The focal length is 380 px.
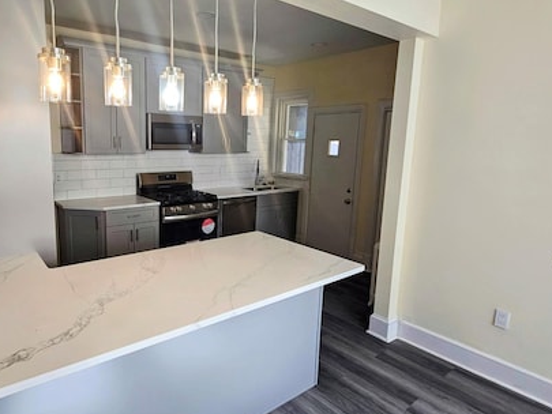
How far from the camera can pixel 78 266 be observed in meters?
1.83

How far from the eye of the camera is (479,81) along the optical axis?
265 centimetres

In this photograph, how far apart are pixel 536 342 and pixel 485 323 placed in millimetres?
273

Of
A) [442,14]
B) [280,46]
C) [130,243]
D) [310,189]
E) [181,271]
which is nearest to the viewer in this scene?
[181,271]

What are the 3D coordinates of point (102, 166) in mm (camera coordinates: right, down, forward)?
(-1894, -439, 3880)

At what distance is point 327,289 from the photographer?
4.23 meters

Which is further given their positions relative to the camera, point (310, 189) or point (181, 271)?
point (310, 189)

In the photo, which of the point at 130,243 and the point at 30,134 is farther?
the point at 130,243

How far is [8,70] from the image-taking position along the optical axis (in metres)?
2.05

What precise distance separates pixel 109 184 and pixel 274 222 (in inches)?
87.8

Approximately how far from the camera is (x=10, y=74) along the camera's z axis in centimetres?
206

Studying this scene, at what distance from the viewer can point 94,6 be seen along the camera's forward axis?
2.95 metres

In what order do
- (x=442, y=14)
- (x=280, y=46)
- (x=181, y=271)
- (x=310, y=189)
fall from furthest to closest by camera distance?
1. (x=310, y=189)
2. (x=280, y=46)
3. (x=442, y=14)
4. (x=181, y=271)

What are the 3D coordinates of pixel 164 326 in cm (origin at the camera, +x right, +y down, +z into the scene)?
(-41, 43, 134)

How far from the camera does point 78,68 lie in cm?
332

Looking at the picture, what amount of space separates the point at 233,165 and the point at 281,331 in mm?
3437

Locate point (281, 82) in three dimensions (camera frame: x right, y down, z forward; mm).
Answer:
(43, -1788, 5451)

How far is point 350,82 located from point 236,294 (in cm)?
367

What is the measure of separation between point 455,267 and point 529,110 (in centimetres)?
110

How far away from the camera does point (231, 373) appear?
75.9 inches

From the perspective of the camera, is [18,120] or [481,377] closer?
[18,120]

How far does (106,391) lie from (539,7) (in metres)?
3.03

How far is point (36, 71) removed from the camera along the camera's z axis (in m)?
2.14
